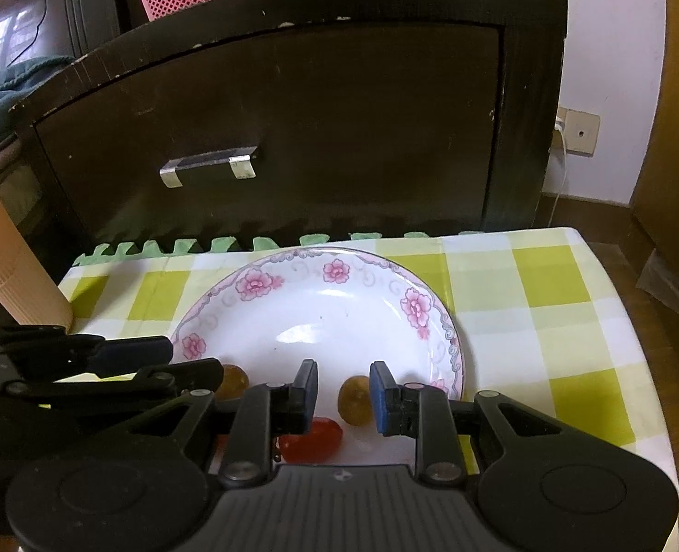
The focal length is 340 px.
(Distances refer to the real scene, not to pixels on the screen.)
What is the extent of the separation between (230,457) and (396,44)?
236mm

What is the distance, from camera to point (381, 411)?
0.328 feet

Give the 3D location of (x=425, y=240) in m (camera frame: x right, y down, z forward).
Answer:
(0.071, -0.030, 0.280)

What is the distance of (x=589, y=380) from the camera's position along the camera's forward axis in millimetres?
175

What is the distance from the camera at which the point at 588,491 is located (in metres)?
0.04

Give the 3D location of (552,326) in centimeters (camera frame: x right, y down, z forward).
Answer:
(15.0, 3.4, 20.7)

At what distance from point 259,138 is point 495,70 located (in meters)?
0.18

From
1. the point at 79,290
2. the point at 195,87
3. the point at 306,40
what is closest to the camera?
the point at 306,40

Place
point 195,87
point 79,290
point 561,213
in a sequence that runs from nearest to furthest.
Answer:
point 195,87, point 79,290, point 561,213

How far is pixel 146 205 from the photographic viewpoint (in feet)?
1.02

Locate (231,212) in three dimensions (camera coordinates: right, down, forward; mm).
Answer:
(-100, -60, 307)

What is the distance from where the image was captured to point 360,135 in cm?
24.1

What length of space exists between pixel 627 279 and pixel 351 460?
0.79 metres

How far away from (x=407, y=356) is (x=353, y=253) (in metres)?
0.08

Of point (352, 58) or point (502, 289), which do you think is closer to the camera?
point (352, 58)

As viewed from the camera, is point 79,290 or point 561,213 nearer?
point 79,290

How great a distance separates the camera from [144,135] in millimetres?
254

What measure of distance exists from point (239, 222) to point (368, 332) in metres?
0.17

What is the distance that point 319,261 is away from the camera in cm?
24.7

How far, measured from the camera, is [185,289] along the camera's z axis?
287mm

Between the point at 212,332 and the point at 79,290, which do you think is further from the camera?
the point at 79,290

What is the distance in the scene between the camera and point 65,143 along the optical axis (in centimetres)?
25.9

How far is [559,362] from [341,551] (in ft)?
0.69
